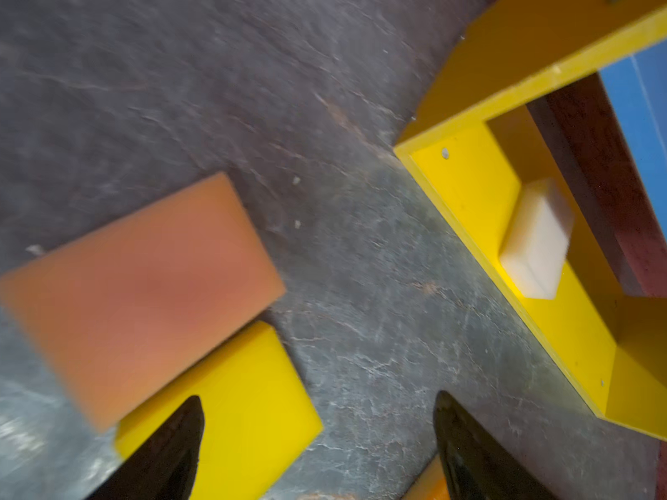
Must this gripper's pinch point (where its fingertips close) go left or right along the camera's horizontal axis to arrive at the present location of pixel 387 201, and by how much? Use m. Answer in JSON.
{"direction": "right", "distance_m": 0.052}

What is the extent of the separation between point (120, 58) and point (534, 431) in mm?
510

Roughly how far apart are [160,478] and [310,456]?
153 mm

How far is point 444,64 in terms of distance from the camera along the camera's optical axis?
0.976 feet

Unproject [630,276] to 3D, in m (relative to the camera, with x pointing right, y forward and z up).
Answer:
(0.555, 0.558, -0.045)

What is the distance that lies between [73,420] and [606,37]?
0.991 feet

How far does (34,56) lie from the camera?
128 mm

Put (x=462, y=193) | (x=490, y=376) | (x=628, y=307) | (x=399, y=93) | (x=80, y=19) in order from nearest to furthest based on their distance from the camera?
(x=80, y=19) → (x=399, y=93) → (x=462, y=193) → (x=490, y=376) → (x=628, y=307)

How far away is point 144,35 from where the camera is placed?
0.15m

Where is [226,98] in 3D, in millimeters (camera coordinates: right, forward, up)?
(-69, 177, 91)

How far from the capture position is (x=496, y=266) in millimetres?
307

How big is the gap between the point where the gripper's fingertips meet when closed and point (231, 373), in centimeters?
7.1

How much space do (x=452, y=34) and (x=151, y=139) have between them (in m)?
0.32

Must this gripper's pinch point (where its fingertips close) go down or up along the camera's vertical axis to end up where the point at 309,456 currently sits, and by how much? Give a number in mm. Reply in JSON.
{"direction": "down", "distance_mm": 84}

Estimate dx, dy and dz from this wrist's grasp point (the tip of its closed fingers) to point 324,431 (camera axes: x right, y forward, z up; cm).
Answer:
(-0.1, 10.8, -7.1)

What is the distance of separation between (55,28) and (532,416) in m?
0.52

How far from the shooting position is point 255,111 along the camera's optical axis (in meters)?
0.19

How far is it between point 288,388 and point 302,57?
21.5 cm

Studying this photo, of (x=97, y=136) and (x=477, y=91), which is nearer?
(x=97, y=136)

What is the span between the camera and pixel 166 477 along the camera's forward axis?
0.233ft

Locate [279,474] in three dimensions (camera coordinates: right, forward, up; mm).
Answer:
(-31, 158, -118)

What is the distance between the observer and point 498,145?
1.049 ft

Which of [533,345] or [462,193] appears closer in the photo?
[462,193]

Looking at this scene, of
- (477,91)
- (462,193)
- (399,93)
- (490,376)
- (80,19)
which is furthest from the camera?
(490,376)

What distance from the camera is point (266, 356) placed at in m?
0.16

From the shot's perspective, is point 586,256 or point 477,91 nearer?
point 477,91

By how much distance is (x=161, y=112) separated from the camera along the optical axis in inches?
6.16
